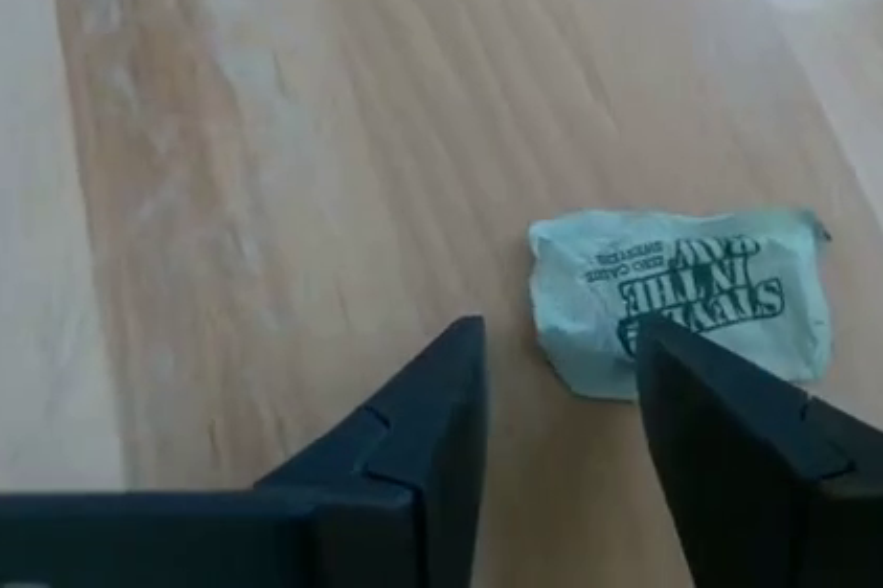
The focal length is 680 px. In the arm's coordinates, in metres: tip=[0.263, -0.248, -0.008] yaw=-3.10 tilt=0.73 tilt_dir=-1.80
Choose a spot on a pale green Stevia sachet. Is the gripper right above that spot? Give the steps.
Pale green Stevia sachet: at (681, 300)
Where the gripper would land: (555, 337)
Offset right in the image ≈ 0.018 m
Offset up in the image ≈ 0.006 m
Image right, in the arm's axes = (cos(yaw), sin(yaw)) = (cos(-3.10), sin(-3.10)) = (-0.999, -0.042)
Image up, in the arm's axes = (-sin(yaw), cos(yaw)) = (0.042, -0.999)
Move = offset right · image right + offset up · image up = 0.018 · (-0.999, -0.042) + 0.006 · (0.042, -0.999) = (-0.018, -0.007) m
Goal = tip + move = (0.263, -0.248) + (-0.018, -0.007) = (0.245, -0.255) m
Distance to move = √((-0.018)² + (-0.007)²) = 0.019 m
Lined up (within 0.02 m)? 0.019 < 0.02, so yes
